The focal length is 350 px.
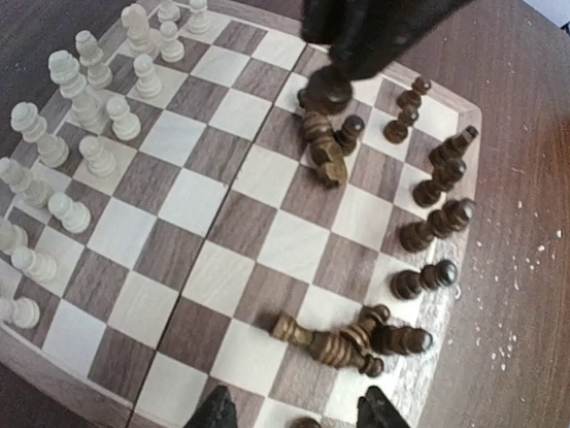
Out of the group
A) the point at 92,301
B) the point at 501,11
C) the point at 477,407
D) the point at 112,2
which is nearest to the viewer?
the point at 92,301

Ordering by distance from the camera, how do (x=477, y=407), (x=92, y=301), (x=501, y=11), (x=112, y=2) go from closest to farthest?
(x=92, y=301), (x=477, y=407), (x=112, y=2), (x=501, y=11)

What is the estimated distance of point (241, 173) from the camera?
18.7 cm

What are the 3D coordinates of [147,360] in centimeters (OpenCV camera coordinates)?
(-6.7, 7.0, 14.9)

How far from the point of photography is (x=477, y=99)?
27.2cm

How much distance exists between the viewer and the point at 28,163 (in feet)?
0.57

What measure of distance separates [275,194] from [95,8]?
25.6 centimetres

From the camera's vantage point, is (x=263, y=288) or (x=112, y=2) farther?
(x=112, y=2)

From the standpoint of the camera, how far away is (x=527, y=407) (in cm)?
18.7

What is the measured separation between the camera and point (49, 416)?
0.492 ft

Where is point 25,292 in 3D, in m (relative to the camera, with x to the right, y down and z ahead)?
(-0.141, 0.041, 0.150)

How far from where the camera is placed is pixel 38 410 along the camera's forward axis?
0.490ft

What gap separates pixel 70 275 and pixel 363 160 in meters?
0.18

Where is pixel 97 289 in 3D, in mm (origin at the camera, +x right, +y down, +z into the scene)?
(-96, 38, 157)

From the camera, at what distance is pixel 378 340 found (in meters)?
0.16

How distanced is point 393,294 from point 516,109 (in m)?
0.25

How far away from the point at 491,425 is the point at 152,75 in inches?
12.55

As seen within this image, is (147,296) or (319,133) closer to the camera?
(147,296)

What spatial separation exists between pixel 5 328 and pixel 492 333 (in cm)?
30.5

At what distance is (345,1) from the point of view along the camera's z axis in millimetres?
73

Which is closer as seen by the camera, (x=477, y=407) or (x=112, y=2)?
(x=477, y=407)

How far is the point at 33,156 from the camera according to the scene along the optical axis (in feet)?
0.57

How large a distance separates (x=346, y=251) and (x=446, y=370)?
0.11 m
